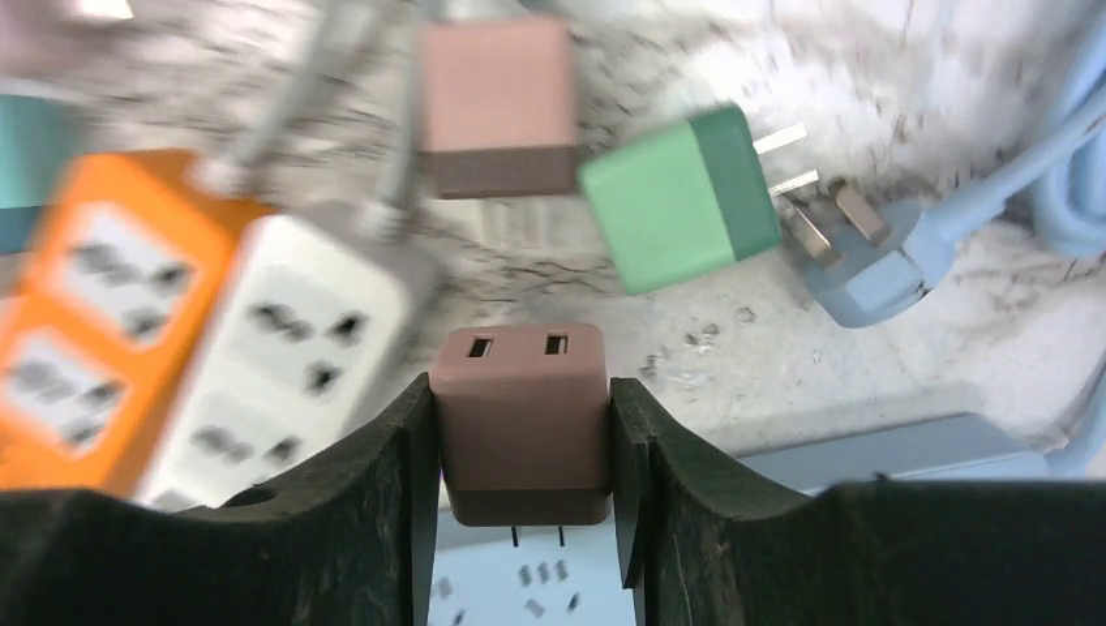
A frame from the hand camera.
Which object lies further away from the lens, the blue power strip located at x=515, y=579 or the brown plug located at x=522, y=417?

The blue power strip is further.

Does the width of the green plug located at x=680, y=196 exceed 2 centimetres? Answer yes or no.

yes

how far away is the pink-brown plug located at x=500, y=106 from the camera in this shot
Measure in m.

That's 0.145 metres.

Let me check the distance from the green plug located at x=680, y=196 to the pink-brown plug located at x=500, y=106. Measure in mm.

Around 52 millimetres, point to point.

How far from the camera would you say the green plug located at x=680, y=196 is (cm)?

I'd say 15.0 centimetres.

